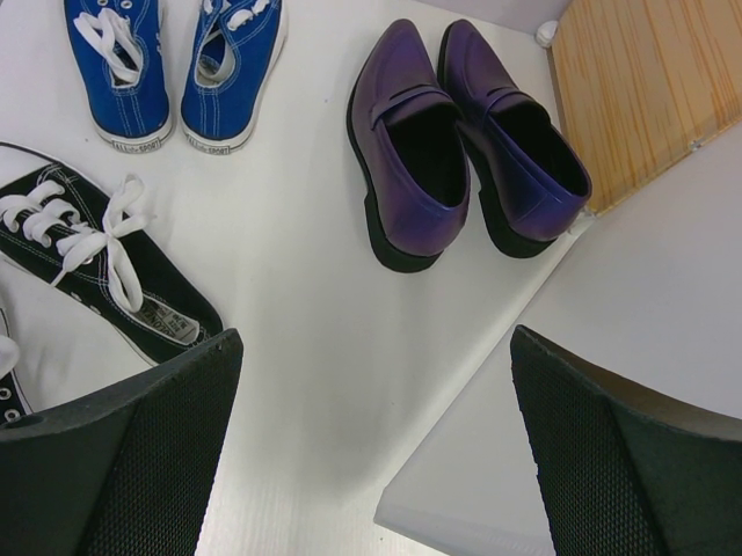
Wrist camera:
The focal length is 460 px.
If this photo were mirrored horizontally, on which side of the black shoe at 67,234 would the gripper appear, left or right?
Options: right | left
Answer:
left
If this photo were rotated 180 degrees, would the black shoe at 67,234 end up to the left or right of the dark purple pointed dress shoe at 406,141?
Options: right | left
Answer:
right
